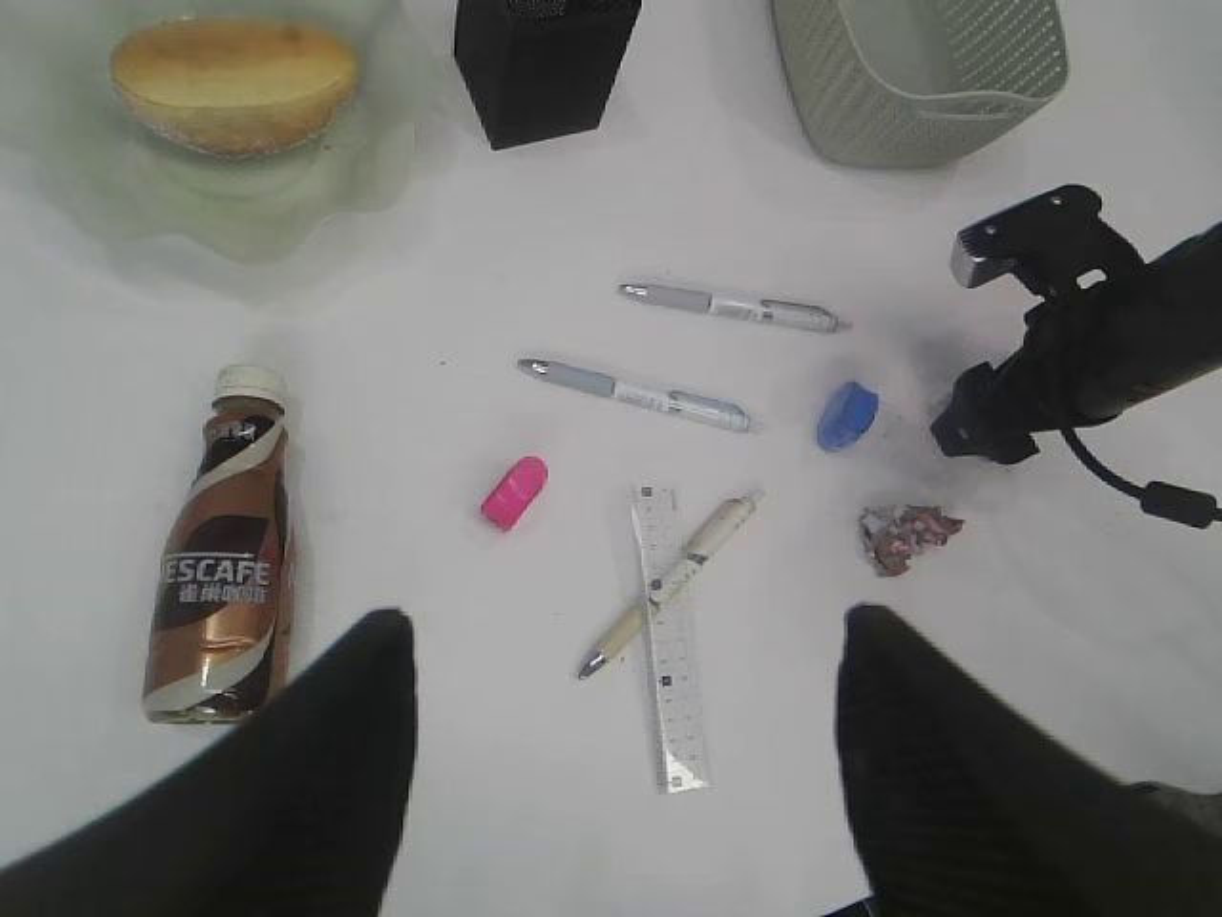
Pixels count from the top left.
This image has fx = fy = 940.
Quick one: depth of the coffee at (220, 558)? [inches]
16.1 in

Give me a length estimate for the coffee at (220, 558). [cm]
16.3 cm

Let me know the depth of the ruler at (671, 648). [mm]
496 mm

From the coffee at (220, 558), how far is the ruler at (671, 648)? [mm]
227 mm

